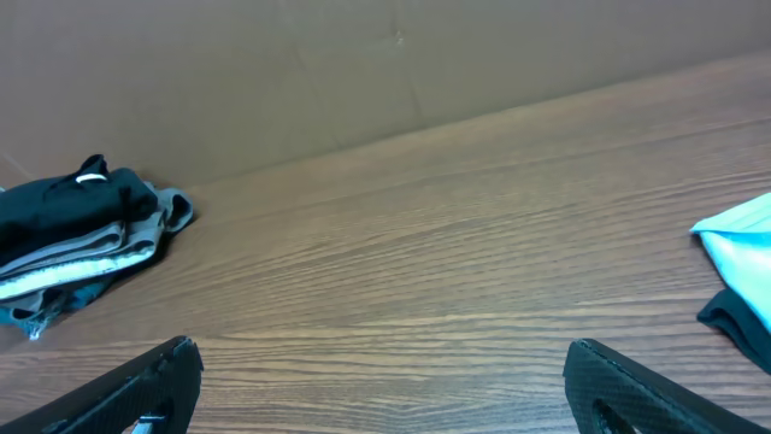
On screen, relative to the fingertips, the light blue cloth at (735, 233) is higher.
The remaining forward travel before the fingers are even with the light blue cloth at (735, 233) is 170mm.
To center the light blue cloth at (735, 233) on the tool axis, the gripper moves 245mm right and 52mm down.
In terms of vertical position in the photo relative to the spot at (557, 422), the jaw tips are further up.
